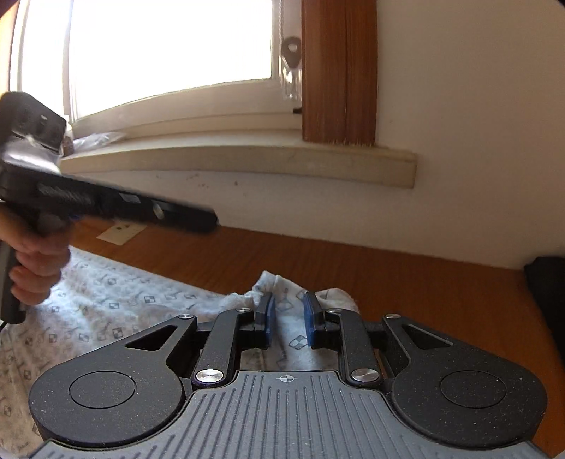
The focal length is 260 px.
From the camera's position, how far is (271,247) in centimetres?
30.0

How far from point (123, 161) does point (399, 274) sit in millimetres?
368

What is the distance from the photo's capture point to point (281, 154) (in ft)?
0.743

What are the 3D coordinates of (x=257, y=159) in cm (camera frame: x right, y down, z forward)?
(-2.6, -6.9, 23.5)

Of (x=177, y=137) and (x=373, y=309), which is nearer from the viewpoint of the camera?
(x=373, y=309)

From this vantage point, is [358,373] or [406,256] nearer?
[358,373]

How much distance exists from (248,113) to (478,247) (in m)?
0.344

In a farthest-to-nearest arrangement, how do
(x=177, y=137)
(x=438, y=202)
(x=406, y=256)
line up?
(x=177, y=137)
(x=406, y=256)
(x=438, y=202)

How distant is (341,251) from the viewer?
0.288 m

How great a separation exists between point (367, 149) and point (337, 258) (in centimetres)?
11.9

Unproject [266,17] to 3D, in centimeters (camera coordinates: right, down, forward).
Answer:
(-2.9, -32.0, 29.1)

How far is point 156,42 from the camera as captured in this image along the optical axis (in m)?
0.352

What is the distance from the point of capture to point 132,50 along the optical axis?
14.54 inches

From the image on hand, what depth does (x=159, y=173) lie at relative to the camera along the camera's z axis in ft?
1.085

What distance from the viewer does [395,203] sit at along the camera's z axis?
0.797 ft

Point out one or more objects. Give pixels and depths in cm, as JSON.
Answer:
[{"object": "pale card", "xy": [122, 233], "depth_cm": 33.3}, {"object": "wooden counter", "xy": [406, 279], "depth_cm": 24.4}, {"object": "windowsill", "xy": [247, 159], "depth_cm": 23.8}]

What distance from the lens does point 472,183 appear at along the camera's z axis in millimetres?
203

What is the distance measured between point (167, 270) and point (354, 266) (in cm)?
19.8
